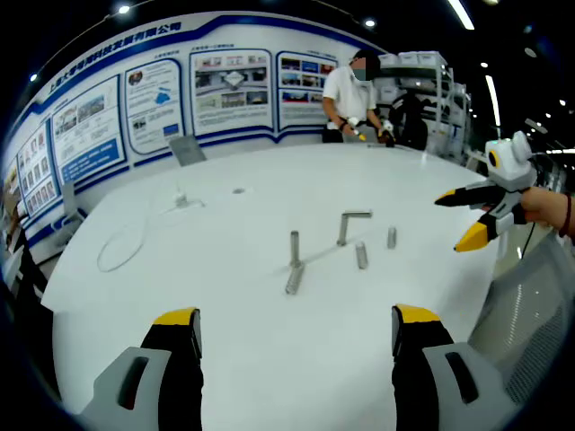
The point at <448, 171> lies at a distance from the pin at <295, 250> of about 44.5 inches.
The point at <236, 135> and the table at <349, 180> differ in depth, and the closer of them is the table at <349, 180>.
The point at <236, 135> and the table at <349, 180> sit about 73.3 inches from each other.
A string stretched from the point at <216, 127> to the point at <340, 108> would measure 53.2 inches.
Of the pin at <295, 250> and the point at <340, 108>, the one nearer the lens is the pin at <295, 250>.
